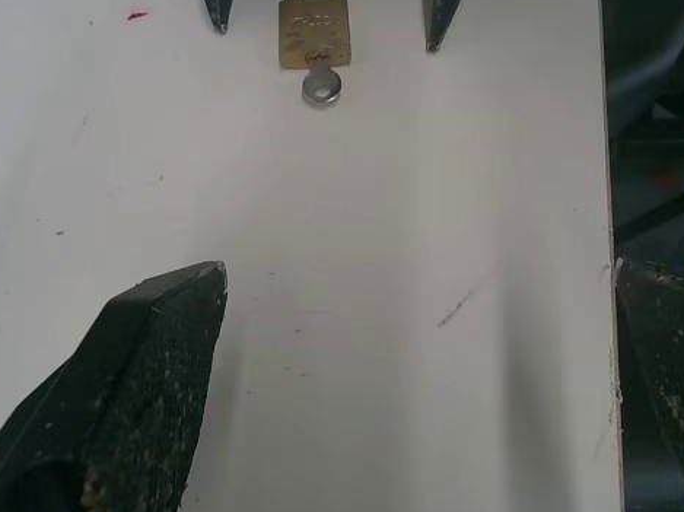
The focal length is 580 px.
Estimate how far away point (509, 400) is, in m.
0.148
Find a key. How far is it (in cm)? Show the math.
Location: (314, 43)
Edges: (279, 35), (349, 35)
Apparent size = 349 - 279 = 70 px
Actual size ≈ 2.3 cm
Distance = focal length × actual size / apparent size = 580 × 2.3 / 70 = 19.1 cm
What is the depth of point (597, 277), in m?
0.162
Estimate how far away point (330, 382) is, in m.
0.147
